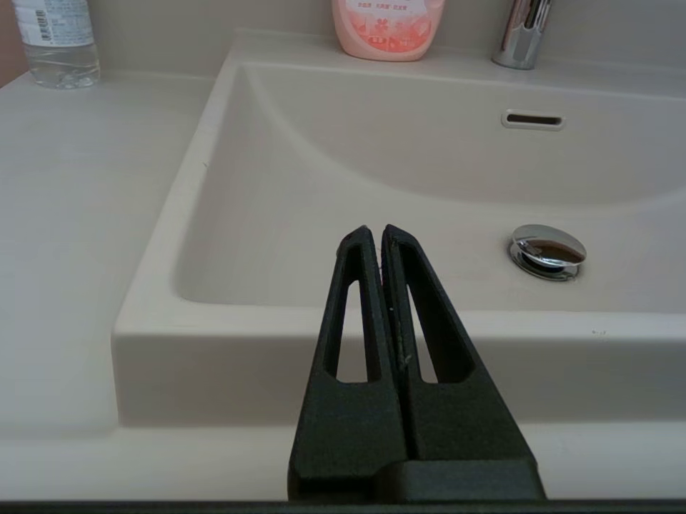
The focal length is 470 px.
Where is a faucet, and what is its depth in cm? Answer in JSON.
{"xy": [517, 52], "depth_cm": 50.4}
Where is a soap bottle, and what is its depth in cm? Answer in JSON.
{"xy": [384, 27], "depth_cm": 45.8}
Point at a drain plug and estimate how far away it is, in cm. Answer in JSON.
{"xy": [546, 250], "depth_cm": 43.2}
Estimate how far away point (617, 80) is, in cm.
51.3
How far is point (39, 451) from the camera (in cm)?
18.5
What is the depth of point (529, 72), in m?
0.505
